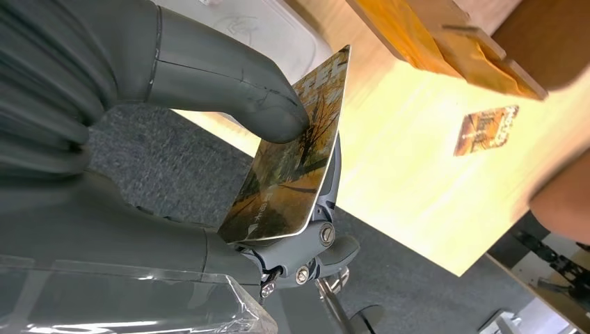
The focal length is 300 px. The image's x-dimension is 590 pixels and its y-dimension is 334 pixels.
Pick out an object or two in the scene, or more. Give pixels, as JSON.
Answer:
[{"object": "ID card", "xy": [292, 154]}]

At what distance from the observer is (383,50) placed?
23.0 cm
